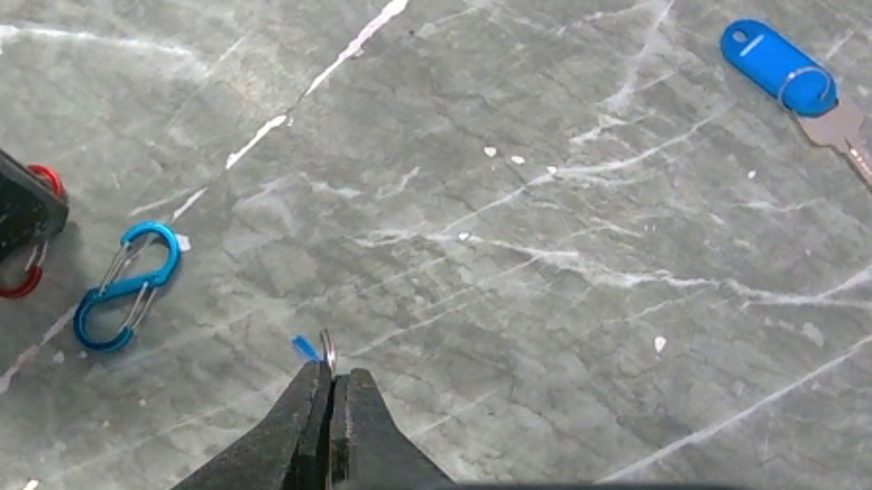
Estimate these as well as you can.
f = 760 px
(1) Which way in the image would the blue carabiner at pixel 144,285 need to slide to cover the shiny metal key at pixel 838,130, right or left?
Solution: right
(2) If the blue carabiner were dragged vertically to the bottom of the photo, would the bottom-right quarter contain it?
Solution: no
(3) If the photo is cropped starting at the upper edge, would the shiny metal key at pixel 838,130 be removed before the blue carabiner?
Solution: yes
